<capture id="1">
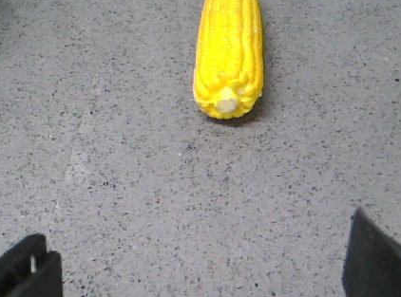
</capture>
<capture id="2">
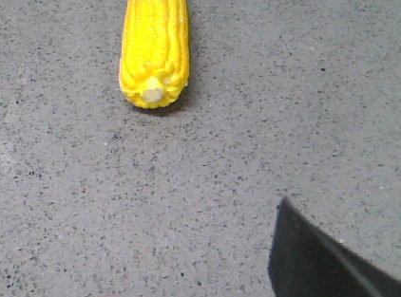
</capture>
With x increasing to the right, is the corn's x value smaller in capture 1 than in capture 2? No.
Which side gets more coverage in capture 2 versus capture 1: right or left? Right.
